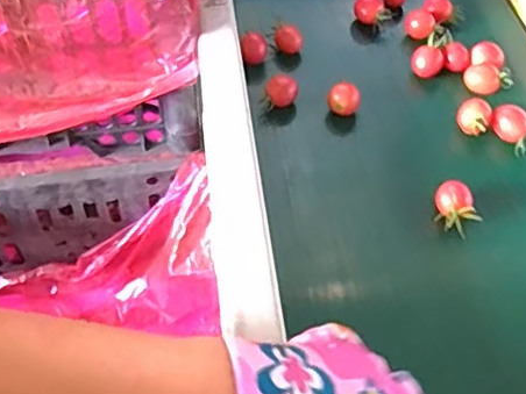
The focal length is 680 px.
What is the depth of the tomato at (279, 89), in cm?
60.1
